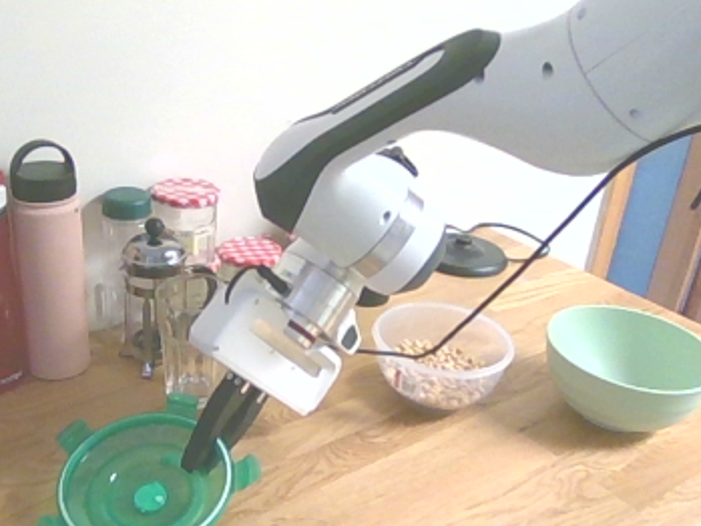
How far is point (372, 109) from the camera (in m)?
0.58
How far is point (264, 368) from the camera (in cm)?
74.5
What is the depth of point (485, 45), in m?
0.52
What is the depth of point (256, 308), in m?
0.70
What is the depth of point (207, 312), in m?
0.70
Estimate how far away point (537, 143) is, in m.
0.52
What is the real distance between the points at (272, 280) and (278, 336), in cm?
5.7
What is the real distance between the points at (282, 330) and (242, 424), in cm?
10.2
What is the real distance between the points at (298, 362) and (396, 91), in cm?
31.5
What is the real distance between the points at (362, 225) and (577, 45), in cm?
22.9
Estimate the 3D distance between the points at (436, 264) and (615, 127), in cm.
22.9
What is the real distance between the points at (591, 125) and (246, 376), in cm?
39.0
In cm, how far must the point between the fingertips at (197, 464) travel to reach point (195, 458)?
1.4
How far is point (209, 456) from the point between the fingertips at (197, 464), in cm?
1.8
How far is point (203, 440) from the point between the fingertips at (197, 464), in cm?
2.8
